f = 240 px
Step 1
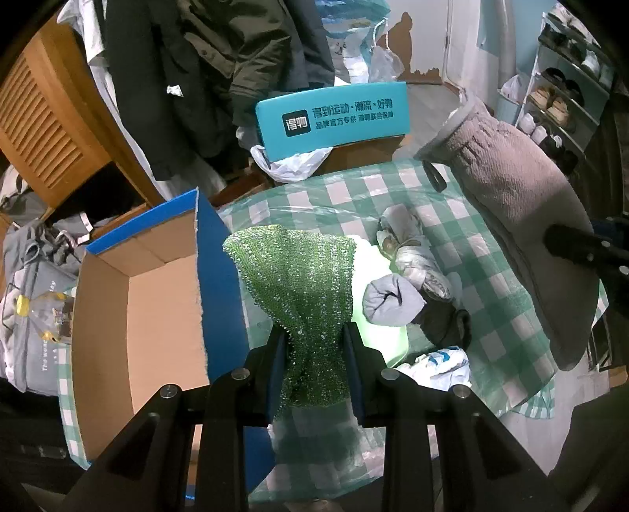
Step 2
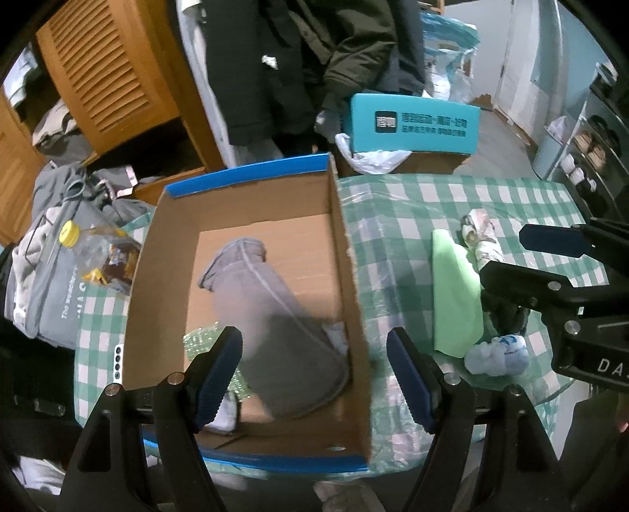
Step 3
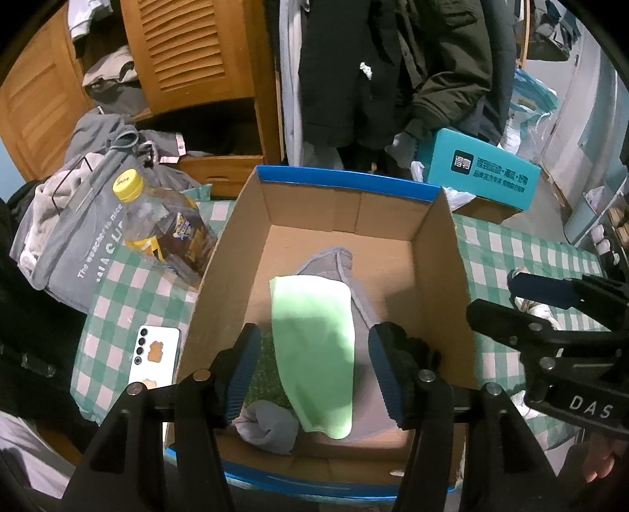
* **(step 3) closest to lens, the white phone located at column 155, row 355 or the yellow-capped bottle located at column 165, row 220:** the yellow-capped bottle
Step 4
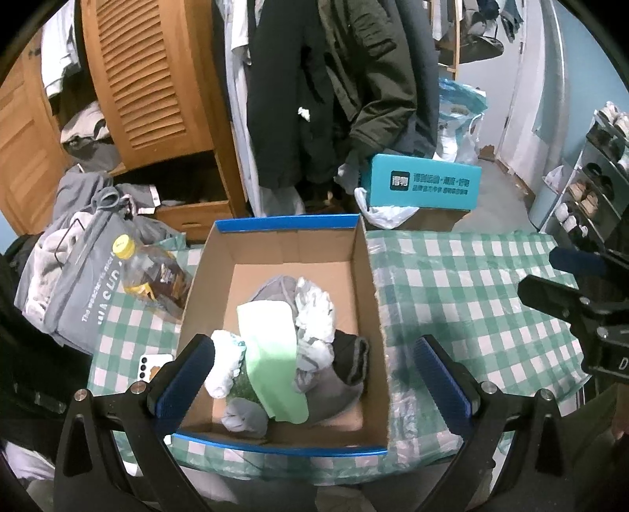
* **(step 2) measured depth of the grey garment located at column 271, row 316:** 24 centimetres
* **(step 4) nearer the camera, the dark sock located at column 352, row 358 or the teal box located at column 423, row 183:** the dark sock
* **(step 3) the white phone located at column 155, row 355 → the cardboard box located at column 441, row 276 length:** 36 centimetres
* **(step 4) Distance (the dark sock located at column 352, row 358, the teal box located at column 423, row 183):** 49 centimetres
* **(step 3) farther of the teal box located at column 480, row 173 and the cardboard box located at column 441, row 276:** the teal box
